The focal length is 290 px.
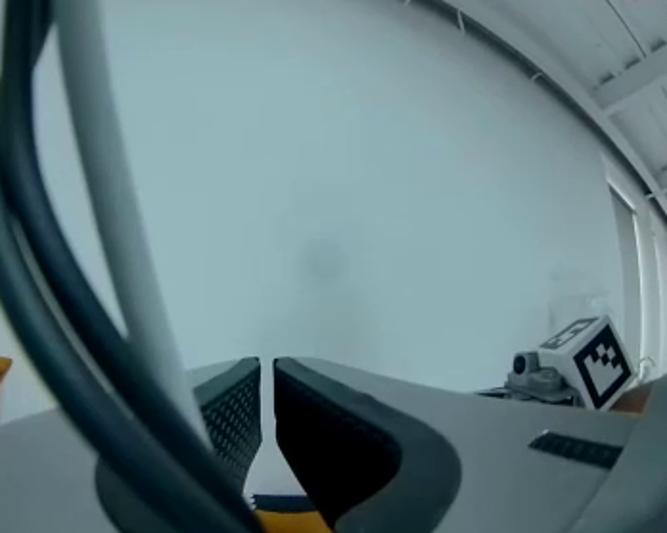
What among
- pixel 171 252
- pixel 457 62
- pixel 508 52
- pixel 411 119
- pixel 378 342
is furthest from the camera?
pixel 508 52

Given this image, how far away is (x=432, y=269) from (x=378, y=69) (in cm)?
75.1

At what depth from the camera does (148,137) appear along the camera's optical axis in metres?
0.58

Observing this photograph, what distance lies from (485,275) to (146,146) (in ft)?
3.77

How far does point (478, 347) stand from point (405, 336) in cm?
31.6

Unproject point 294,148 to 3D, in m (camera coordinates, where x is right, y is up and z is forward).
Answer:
(-0.102, 0.333, 0.769)

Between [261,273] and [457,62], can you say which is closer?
[261,273]

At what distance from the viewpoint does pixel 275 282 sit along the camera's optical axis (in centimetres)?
70.2

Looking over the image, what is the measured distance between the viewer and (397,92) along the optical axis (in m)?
0.98

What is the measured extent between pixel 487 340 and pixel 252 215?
882mm

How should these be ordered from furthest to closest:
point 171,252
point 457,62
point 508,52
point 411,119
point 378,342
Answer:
point 508,52, point 457,62, point 411,119, point 378,342, point 171,252

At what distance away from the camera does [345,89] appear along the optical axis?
2.893 feet

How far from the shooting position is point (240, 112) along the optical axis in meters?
0.71

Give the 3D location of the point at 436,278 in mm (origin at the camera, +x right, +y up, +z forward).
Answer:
(320, -42, 923)

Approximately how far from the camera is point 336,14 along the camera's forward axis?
926 millimetres

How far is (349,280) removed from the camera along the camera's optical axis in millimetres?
790

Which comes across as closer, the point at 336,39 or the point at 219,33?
the point at 219,33

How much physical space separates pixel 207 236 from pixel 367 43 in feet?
3.24

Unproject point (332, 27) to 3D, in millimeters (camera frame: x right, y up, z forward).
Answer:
(44, 910, 904)

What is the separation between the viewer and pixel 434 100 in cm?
106.3

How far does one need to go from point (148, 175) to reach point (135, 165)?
4.6cm

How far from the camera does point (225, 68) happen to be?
0.70 metres

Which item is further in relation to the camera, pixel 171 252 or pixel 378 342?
pixel 378 342
